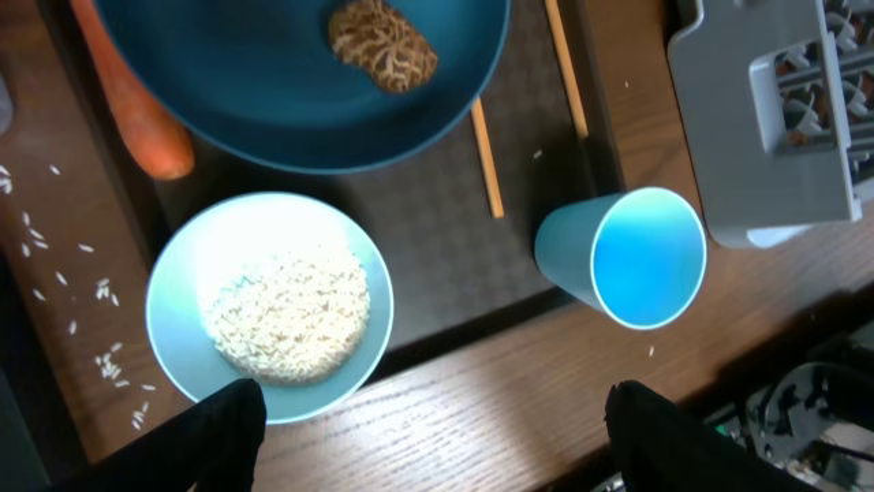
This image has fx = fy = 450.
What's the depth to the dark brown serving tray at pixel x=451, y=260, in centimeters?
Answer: About 29.5 cm from the camera.
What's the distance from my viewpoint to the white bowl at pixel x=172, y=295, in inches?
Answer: I'd say 8.7 in.
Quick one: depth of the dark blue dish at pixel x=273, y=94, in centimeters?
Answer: About 25.6 cm.
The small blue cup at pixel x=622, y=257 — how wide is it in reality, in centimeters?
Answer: It measures about 9.0 cm.
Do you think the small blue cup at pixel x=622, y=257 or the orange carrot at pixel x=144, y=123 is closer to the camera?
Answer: Closer: the orange carrot
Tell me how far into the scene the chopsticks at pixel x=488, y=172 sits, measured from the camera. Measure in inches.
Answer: It's 11.6 in away.
